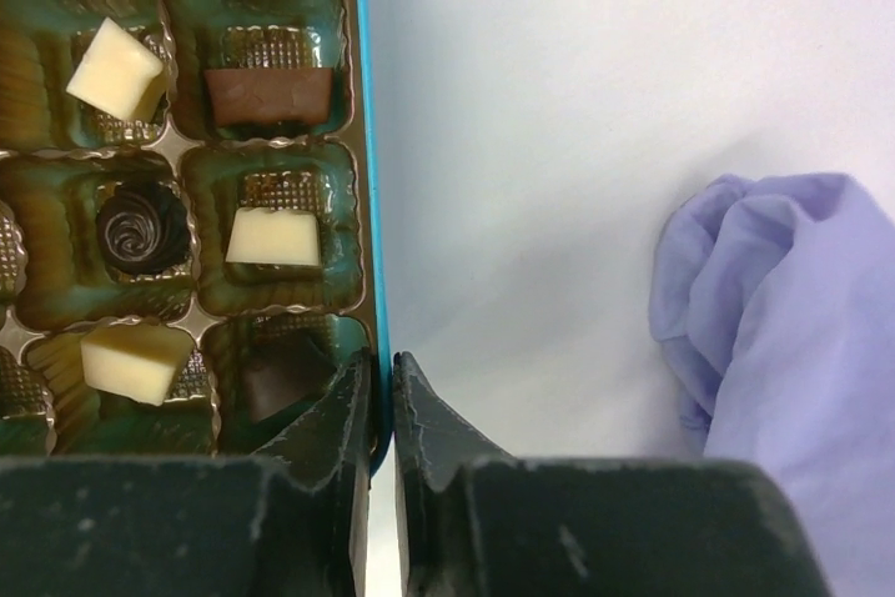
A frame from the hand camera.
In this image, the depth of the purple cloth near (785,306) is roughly 13.6 cm.
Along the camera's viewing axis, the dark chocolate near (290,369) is 15.6 cm out.
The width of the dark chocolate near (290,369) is 2.5 cm.
